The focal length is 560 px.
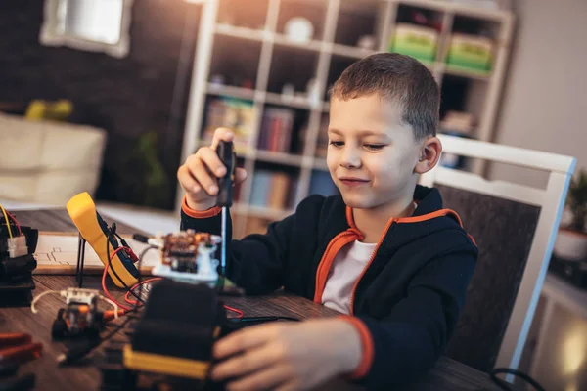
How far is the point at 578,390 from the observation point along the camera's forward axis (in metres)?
1.94

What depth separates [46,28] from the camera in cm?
432

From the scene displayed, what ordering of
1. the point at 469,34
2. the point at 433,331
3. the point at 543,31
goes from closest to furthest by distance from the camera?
1. the point at 433,331
2. the point at 543,31
3. the point at 469,34

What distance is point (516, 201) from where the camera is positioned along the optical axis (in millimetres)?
1355

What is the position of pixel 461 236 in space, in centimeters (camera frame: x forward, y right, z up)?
(101, 30, -7)

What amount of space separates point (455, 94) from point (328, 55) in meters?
1.09

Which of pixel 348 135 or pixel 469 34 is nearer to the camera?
pixel 348 135

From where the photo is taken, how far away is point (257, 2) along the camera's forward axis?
432 cm

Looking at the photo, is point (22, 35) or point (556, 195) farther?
point (22, 35)

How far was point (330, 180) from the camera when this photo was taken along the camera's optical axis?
4090 mm

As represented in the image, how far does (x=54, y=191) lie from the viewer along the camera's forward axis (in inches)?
138

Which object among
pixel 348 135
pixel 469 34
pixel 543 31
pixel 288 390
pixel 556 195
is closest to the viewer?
pixel 288 390

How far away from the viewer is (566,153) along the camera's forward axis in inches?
119

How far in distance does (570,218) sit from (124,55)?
134 inches

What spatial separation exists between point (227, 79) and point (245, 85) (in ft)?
0.97

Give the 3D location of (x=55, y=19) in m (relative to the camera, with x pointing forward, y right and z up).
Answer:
(4.32, -1.83, 1.36)

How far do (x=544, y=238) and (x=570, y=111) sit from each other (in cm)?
209

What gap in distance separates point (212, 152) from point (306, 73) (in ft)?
12.2

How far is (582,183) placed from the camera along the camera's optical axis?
7.46ft

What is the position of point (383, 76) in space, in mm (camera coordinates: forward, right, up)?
(1027, 166, 217)

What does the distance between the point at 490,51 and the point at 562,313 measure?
7.74 feet

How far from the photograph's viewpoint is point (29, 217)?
1307 mm

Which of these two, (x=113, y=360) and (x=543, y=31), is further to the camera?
(x=543, y=31)
